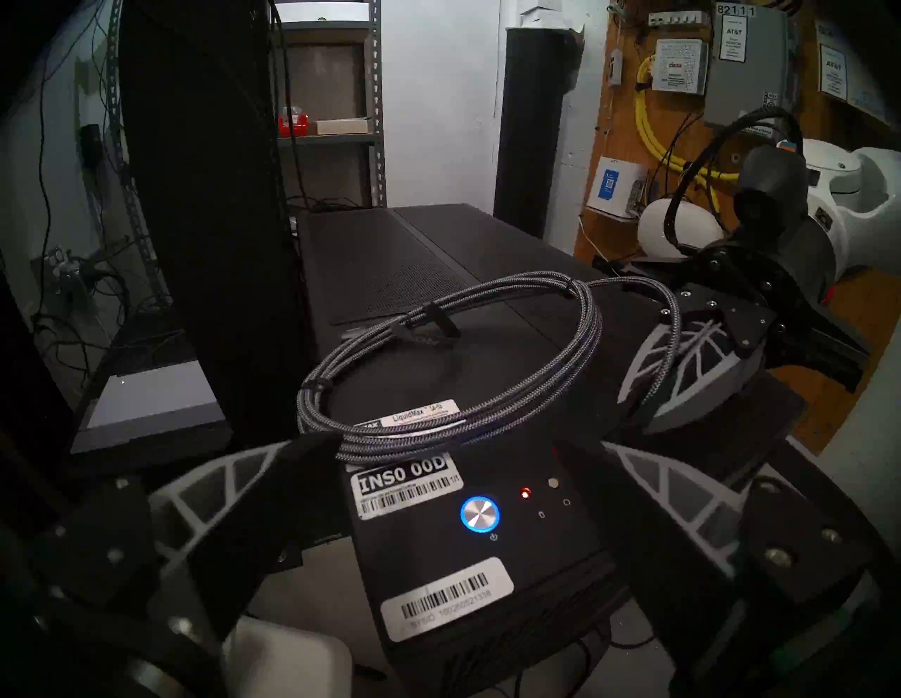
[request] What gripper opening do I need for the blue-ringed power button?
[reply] 17 mm
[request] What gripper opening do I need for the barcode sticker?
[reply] 16 mm
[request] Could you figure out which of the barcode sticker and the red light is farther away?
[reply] the red light
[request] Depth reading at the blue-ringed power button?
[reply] 152 mm
